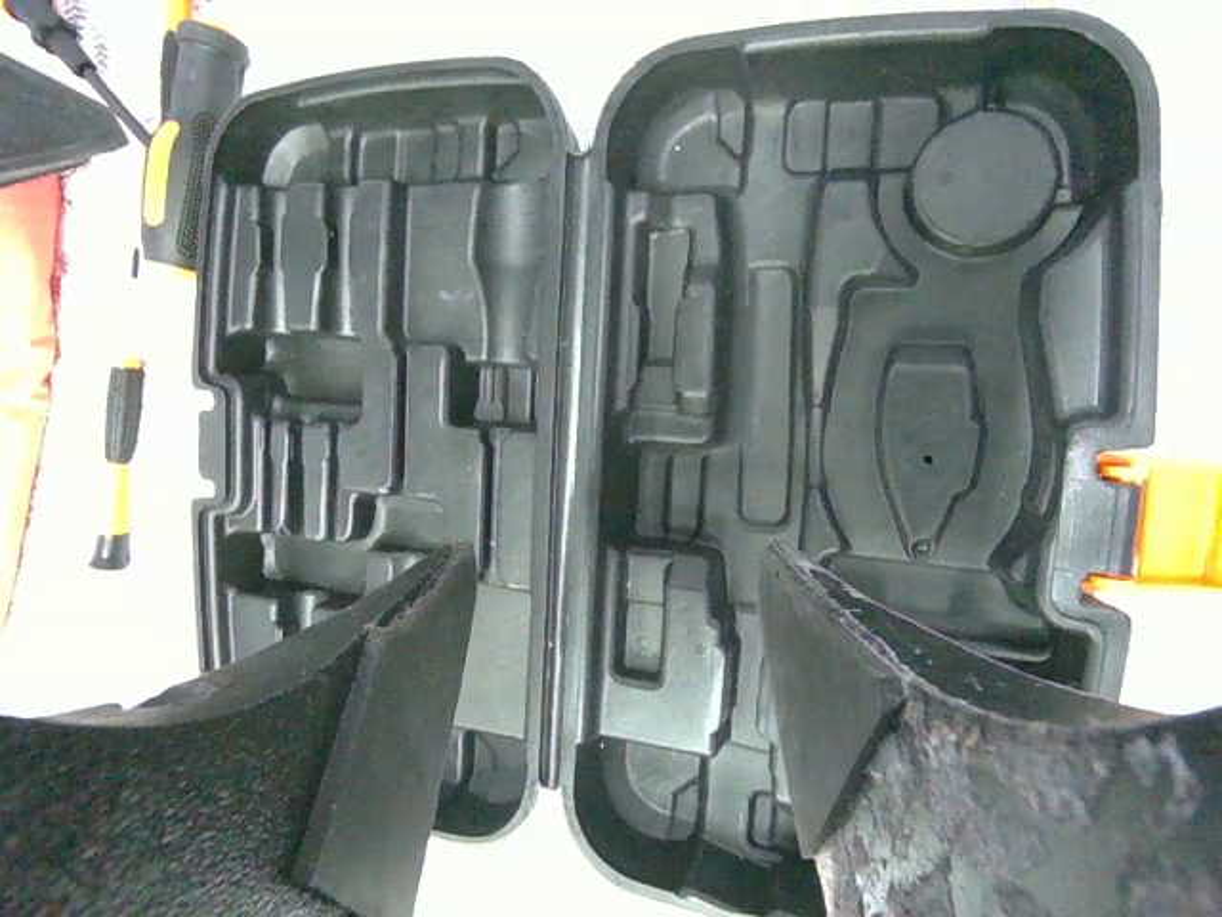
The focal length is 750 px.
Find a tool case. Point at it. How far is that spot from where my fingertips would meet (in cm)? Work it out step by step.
Where the fingertips would meet: pixel (614, 560), depth ~ 14.9 cm
Tool case: pixel (829, 306), depth ~ 21.1 cm
Ahead = object depth - fingertip depth = 21.1 - 14.9 = 6.2 cm
Right of the fingertips ~ 6.1 cm
Down from the fingertips ~ -6.4 cm
Distance = sqrt(ahead**2 + right**2 + down**2) = sqrt(6.2**2 + 6.1**2 + (-6.4)**2) = 10.8 cm
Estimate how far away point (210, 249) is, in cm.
26.8
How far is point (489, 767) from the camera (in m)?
0.27
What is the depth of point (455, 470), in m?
0.25
